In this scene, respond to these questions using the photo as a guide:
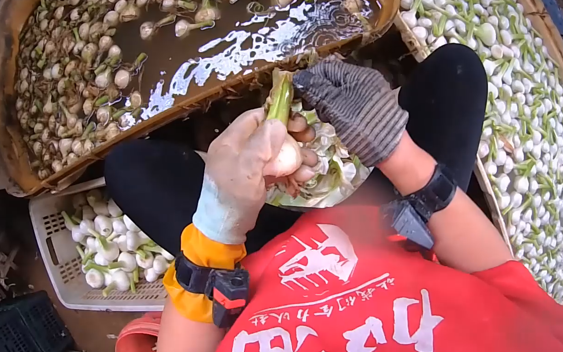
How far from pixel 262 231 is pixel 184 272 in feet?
0.902

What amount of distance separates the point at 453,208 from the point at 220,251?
241mm

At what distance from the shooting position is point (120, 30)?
578 mm

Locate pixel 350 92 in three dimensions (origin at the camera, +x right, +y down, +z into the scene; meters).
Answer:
(0.062, -0.075, 0.244)

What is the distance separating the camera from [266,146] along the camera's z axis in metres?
0.244

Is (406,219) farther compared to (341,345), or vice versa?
(406,219)

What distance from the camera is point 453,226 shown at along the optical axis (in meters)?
0.255

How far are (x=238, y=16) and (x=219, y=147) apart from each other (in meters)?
0.461

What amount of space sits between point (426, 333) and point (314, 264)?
0.140 meters

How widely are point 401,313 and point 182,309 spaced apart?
217 mm

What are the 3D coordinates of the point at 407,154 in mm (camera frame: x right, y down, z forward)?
(116, -19, 245)

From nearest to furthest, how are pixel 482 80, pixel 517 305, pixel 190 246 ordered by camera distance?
1. pixel 517 305
2. pixel 190 246
3. pixel 482 80

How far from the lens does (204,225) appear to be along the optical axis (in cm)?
25.8

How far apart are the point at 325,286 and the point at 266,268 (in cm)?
7.1

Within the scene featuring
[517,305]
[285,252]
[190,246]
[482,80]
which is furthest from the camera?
[482,80]

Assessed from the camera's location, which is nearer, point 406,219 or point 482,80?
point 406,219

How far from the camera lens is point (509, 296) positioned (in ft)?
0.574

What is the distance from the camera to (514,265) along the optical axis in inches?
9.07

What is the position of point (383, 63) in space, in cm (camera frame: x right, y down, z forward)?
(32.0, -35.5, 80.8)

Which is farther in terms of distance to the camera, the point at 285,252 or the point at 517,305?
the point at 285,252

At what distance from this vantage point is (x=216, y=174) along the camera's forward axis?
25.3cm

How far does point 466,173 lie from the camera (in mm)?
386

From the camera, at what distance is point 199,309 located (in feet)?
0.889
